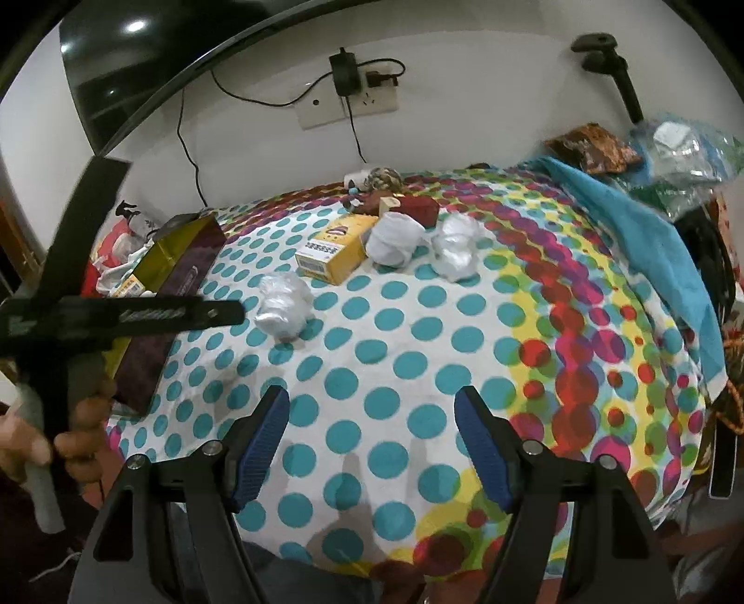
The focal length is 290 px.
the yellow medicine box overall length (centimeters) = 9.3
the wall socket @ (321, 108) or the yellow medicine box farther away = wall socket
